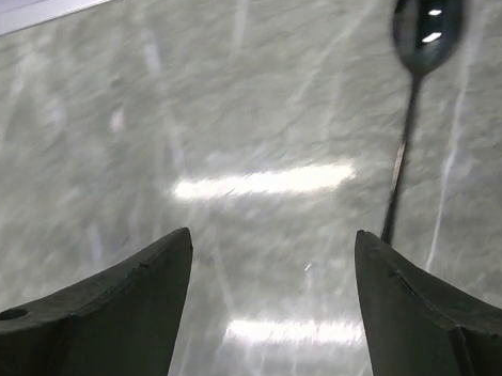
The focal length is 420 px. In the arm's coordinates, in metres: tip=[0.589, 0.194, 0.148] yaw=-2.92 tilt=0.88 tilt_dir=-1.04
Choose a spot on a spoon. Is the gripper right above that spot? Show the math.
Spoon: pixel (428, 11)
Spot straight below the gripper: (349, 208)
Gap right in the image ≈ 0.049 m
Gap up in the image ≈ 0.111 m
Image right, in the arm's axes = (cos(yaw), sin(yaw)) = (cos(-2.92), sin(-2.92)) = (-0.976, -0.220)
Image up, in the arm's axes = (-sin(yaw), cos(yaw)) = (0.220, -0.976)
Move = gap right × image right + gap up × image up = 0.049 × (-0.976, -0.220) + 0.111 × (0.220, -0.976) = (-0.023, -0.119) m
Goal = tip + move = (0.589, 0.194) + (-0.023, -0.119) = (0.566, 0.075) m
Length of the move = √((-0.023)² + (-0.119)²) = 0.121 m
Lined up (within 0.02 m)? 0.121 ≥ 0.02, so no
